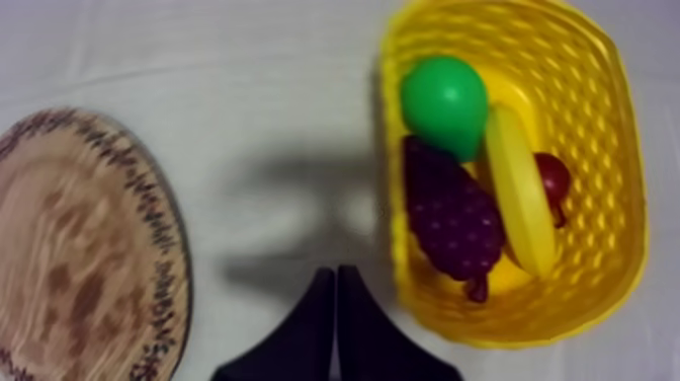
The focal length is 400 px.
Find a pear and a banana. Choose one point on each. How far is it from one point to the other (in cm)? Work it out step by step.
Pear: pixel (445, 101), depth ≈ 25.7 cm
Banana: pixel (521, 192), depth ≈ 25.3 cm
Difference across the image ≈ 8.1 cm
Depth difference = 25.7 - 25.3 = 0.4 cm
Total distance = √(difference across the image² + depth difference²) = √(8.1² + 0.4²) = 8.1 cm
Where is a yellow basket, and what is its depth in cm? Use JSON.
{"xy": [607, 151], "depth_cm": 24.6}
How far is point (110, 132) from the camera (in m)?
0.289
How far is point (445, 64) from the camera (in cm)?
25.8
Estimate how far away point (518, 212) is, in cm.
25.4
